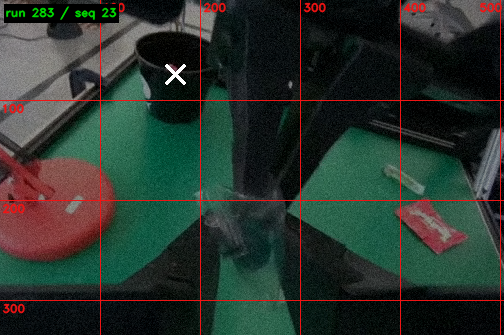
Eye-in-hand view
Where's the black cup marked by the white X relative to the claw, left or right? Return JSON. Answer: {"estimate": "left"}
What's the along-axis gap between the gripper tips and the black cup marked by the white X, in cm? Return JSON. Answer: {"estimate_cm": 40.2}
